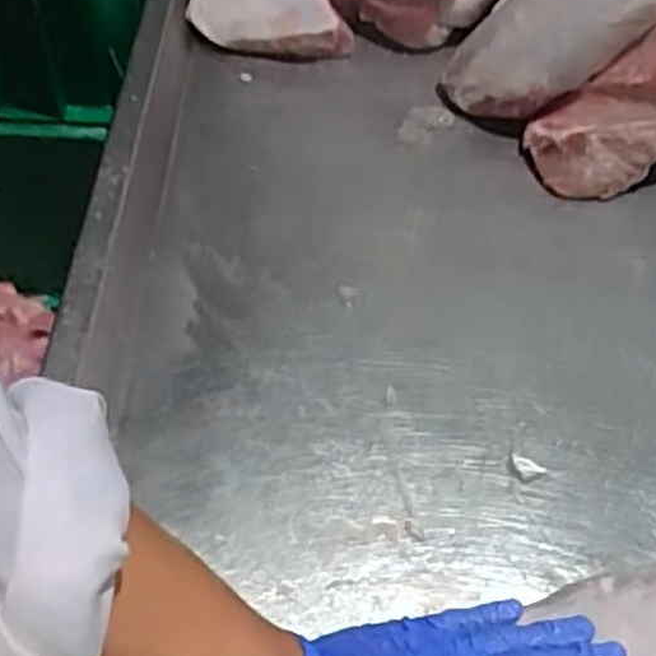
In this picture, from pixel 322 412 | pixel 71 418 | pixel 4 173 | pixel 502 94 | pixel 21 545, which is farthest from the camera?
pixel 4 173

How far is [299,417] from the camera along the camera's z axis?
634 mm

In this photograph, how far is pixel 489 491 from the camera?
606mm

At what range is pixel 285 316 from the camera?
2.277 ft

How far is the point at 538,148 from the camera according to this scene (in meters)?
0.821

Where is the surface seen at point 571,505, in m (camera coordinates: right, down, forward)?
(0.163, 0.119, 0.601)

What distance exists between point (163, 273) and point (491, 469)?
30.2cm

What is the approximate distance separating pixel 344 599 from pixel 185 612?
191 mm

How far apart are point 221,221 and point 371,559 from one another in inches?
12.61

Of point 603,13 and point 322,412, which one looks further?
point 603,13

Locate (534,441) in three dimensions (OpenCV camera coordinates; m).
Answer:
(0.145, 0.080, 0.634)

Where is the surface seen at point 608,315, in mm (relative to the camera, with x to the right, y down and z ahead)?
(221, -10, 714)

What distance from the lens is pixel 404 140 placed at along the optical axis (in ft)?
2.719

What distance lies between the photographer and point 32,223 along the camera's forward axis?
3.272ft

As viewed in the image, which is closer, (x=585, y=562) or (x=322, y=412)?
(x=585, y=562)

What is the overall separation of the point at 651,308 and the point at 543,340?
0.324 ft

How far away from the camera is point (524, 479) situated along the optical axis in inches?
24.09

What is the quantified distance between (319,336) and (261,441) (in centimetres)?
10.2

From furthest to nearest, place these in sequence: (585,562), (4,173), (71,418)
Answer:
1. (4,173)
2. (585,562)
3. (71,418)

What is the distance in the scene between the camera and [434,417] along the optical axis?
2.111 feet

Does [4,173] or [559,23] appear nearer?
[559,23]

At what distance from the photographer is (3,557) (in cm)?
32.1

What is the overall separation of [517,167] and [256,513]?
41.8 centimetres
